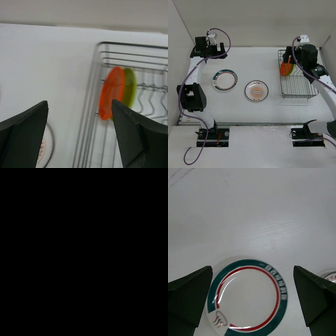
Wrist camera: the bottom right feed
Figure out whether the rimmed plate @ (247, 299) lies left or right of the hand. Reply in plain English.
Left, no doubt.
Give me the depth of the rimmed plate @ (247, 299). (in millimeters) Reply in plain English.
Depth: 342 mm.
